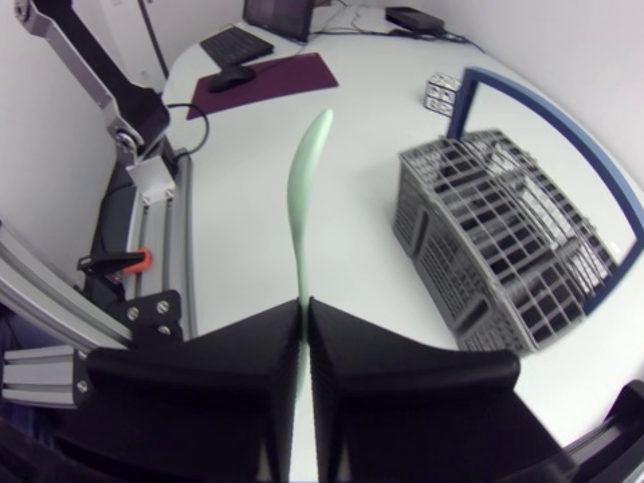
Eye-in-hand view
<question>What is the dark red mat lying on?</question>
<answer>It's lying on the white table.</answer>
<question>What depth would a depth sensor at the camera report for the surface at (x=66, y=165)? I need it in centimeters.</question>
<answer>About 129.1 centimeters</answer>
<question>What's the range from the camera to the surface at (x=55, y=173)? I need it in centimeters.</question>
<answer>About 119.1 centimeters</answer>
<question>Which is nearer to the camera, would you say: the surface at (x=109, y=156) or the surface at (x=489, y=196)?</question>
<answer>The surface at (x=489, y=196)</answer>
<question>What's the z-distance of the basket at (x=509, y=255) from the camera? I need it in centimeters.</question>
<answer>About 21.1 centimeters</answer>
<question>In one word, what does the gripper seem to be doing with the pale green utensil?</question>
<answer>Holding</answer>
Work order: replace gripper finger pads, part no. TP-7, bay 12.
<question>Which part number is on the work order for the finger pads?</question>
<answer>Part no. TP-7</answer>
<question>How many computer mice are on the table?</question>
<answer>There is one computer mouse.</answer>
